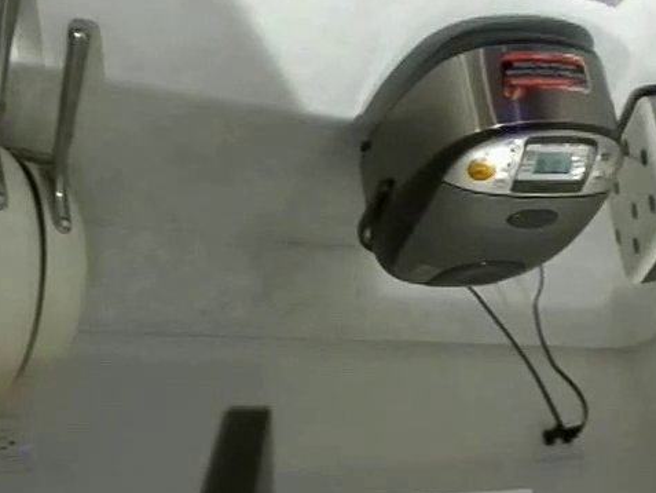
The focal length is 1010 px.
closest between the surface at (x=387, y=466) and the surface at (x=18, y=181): the surface at (x=18, y=181)
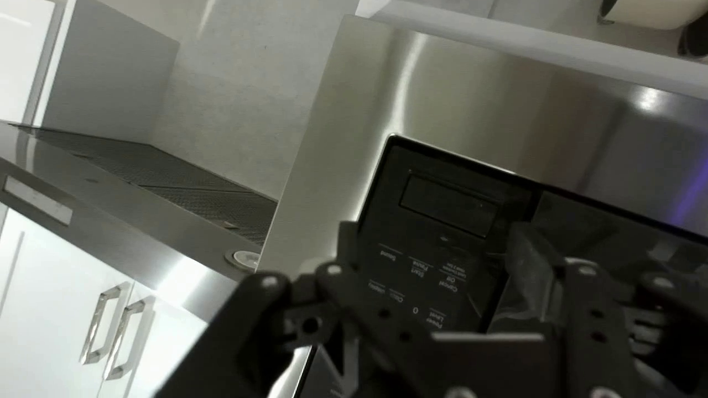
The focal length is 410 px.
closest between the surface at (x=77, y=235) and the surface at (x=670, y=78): the surface at (x=670, y=78)
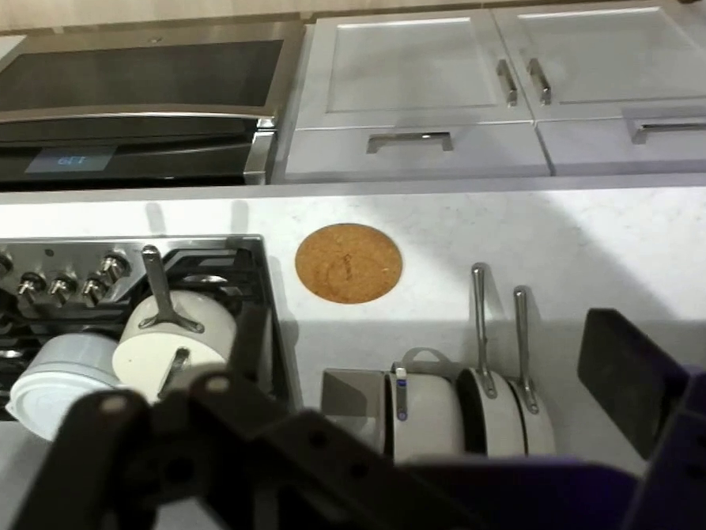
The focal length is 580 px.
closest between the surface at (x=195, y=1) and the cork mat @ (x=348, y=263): the cork mat @ (x=348, y=263)
